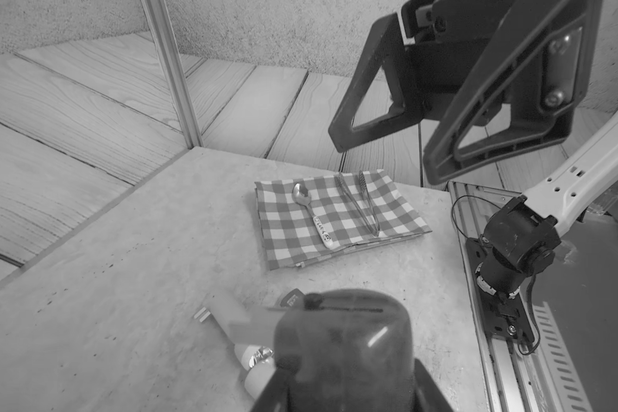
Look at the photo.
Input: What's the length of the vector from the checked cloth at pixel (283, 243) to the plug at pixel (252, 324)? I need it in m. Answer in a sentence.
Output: The checked cloth at pixel (283, 243) and the plug at pixel (252, 324) sit about 0.154m from each other.
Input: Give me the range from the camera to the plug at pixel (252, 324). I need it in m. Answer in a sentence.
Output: From the viewpoint of this photo, the plug at pixel (252, 324) is 0.331m away.
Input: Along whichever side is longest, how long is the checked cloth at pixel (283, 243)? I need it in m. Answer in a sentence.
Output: The length of the checked cloth at pixel (283, 243) is about 0.311m.
